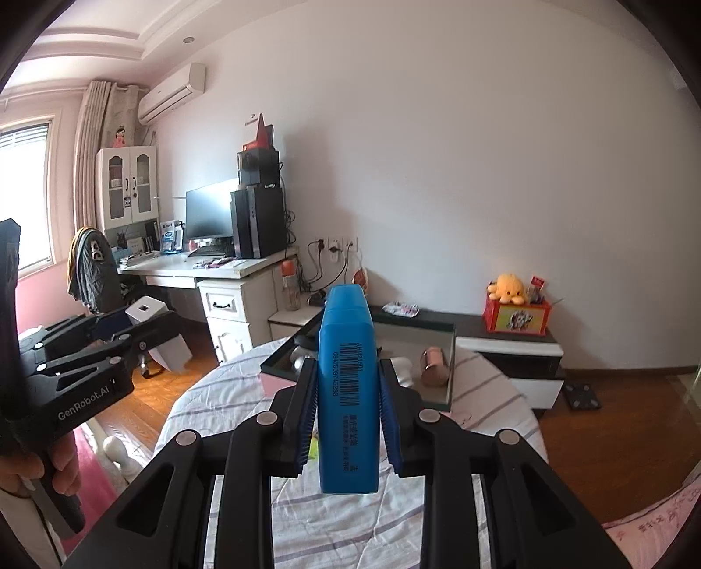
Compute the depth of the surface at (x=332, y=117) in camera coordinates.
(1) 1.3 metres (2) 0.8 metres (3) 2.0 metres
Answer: 1
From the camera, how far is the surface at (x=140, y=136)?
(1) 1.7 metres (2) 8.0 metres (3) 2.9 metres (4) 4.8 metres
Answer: 1
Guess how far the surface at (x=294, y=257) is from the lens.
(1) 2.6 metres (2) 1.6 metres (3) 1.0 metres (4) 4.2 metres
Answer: 2
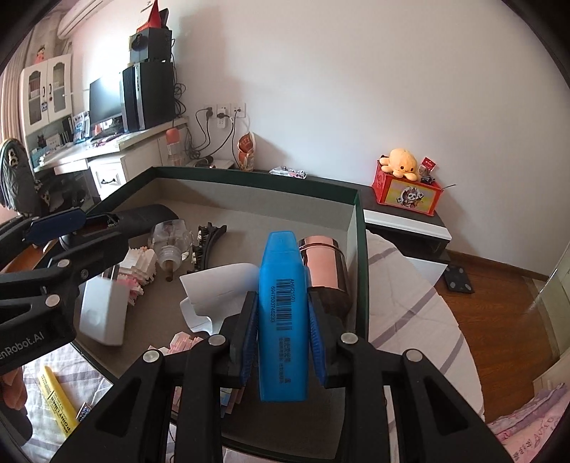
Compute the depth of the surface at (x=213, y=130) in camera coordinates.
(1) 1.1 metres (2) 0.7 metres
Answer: 1
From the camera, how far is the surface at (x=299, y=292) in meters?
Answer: 0.1 metres
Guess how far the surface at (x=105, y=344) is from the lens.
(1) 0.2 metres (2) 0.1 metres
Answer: 2
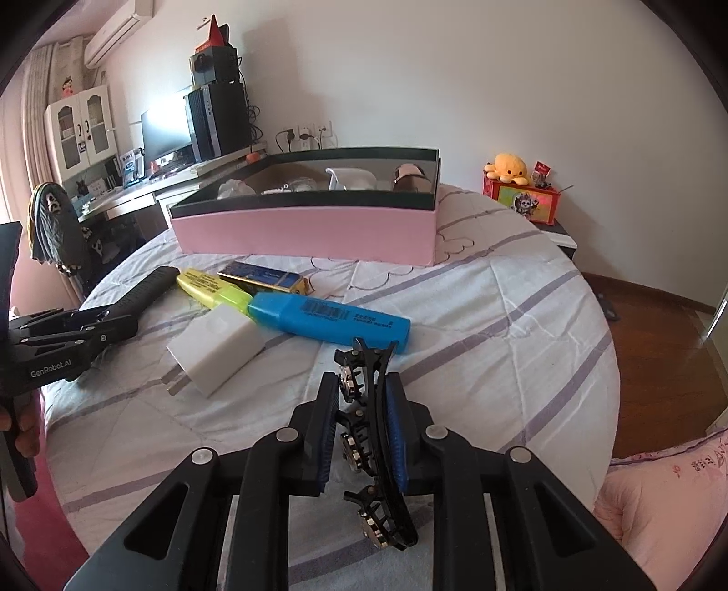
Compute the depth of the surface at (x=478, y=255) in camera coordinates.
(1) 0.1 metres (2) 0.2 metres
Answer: 2
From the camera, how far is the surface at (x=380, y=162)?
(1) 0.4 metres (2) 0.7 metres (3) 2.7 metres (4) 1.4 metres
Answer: 1
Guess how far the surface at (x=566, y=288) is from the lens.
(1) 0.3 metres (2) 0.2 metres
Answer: 2
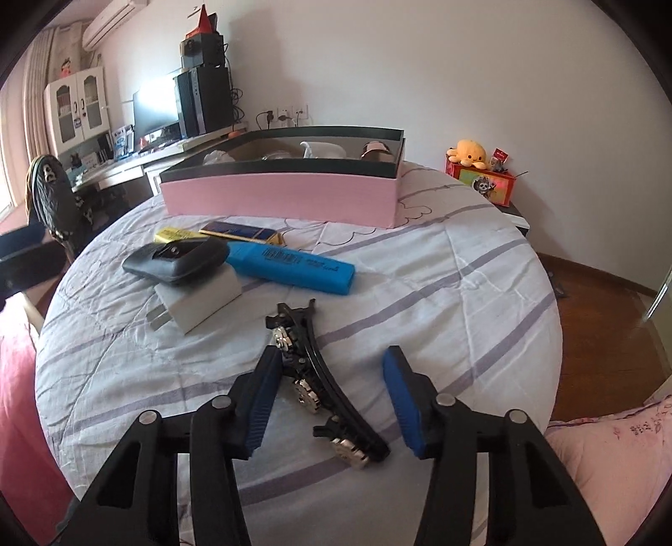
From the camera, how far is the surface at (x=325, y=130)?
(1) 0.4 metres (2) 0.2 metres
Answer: 1
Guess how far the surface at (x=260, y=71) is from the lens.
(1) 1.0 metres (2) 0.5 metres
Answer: 1
